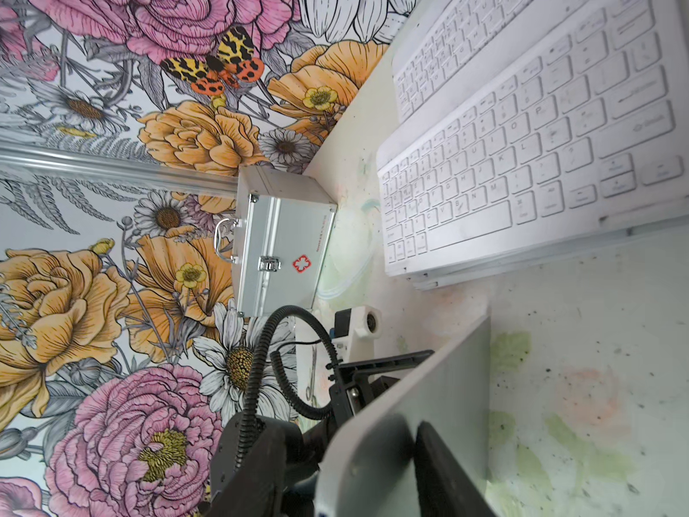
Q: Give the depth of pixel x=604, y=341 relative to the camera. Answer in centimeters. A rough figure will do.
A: 19 cm
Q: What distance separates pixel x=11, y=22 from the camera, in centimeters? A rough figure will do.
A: 39 cm
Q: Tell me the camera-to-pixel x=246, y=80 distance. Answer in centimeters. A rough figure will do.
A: 50 cm
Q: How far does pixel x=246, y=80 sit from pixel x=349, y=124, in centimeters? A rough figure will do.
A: 19 cm
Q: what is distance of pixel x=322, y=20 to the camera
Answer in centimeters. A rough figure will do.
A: 41 cm
